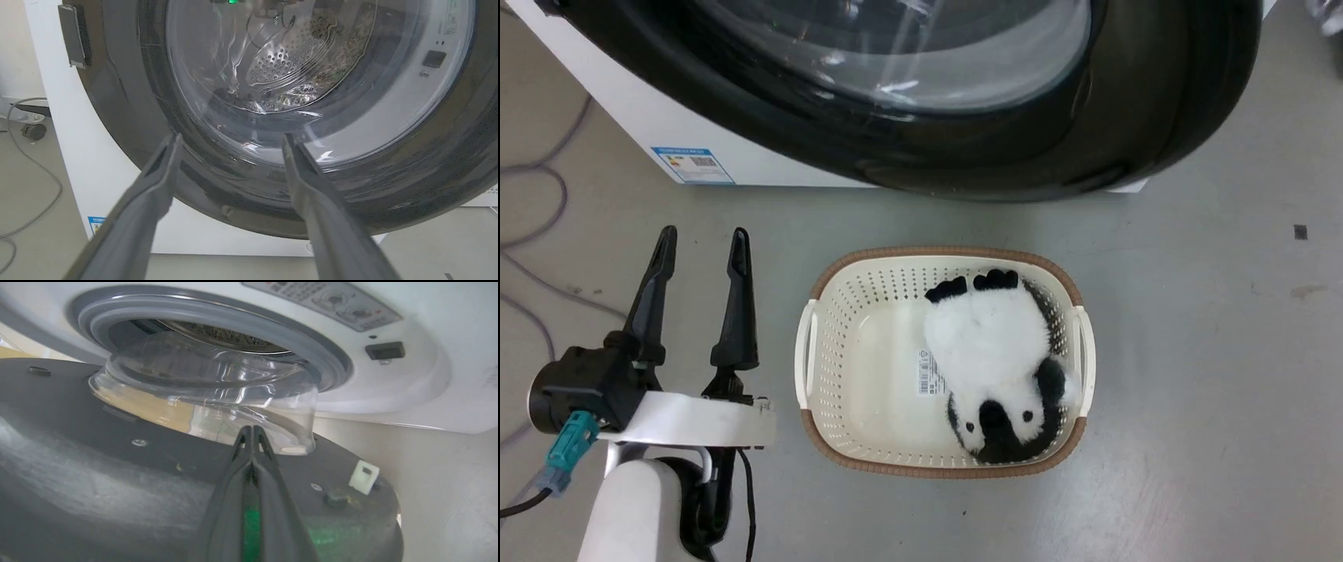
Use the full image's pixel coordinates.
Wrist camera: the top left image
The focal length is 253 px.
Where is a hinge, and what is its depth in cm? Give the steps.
Position in the image: (73, 35)
Endpoints: (70, 4), (81, 68)
Span in pixels = sqrt((81 - 70)^2 + (68 - 4)^2) = 65 px
Actual span ≈ 6.1 cm
Distance = focal length * actual span / span in pixels = 253 * 6.1 / 65 = 23.7 cm
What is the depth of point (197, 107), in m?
0.359
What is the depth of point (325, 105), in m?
0.404
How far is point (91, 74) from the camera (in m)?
0.274
